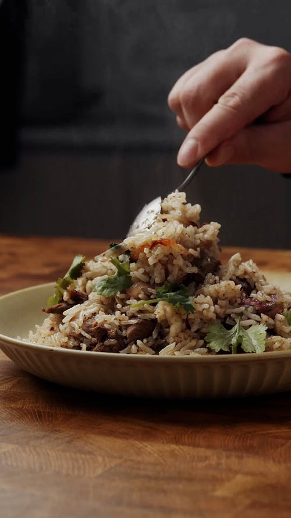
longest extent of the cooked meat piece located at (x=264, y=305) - 2.6 cm
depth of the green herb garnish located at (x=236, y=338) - 64.6 cm
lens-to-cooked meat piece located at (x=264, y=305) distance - 67.8 cm
